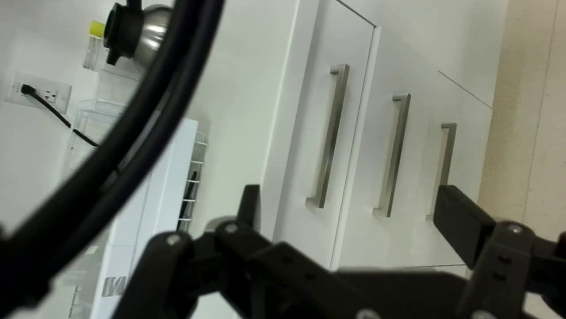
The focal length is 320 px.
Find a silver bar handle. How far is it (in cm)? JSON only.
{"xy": [341, 69], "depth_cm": 54.2}
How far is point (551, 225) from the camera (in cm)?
83.2
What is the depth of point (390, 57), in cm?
63.9
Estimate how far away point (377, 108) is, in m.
0.624
